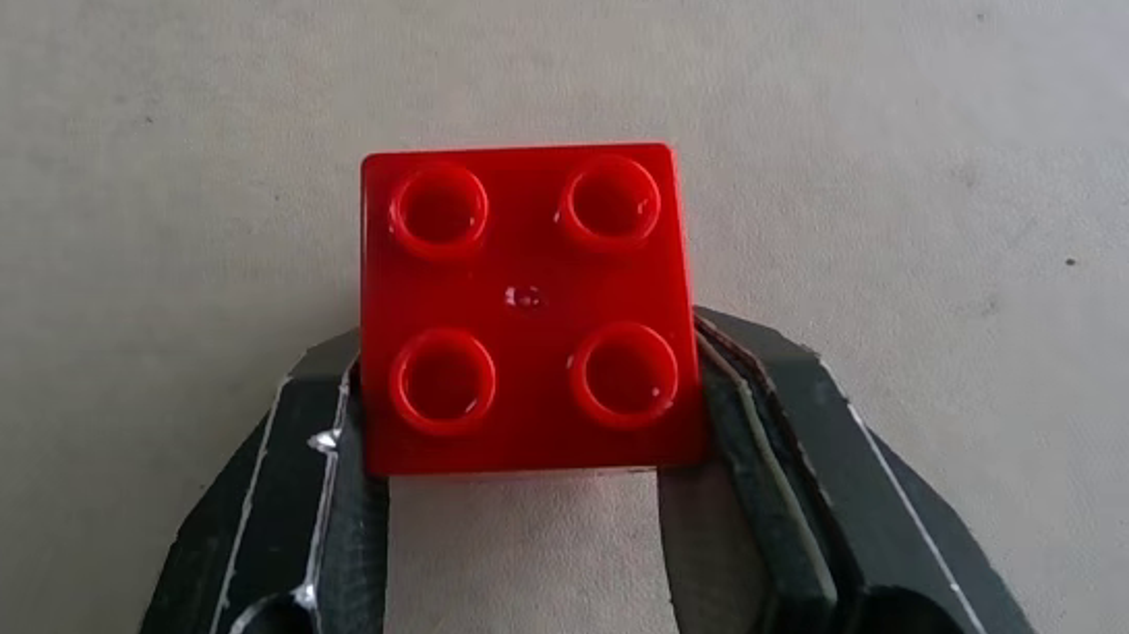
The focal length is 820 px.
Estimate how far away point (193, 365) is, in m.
0.113
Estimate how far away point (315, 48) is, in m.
0.132
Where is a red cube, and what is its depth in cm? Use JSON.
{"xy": [529, 340], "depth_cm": 7.7}
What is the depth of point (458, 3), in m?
0.136
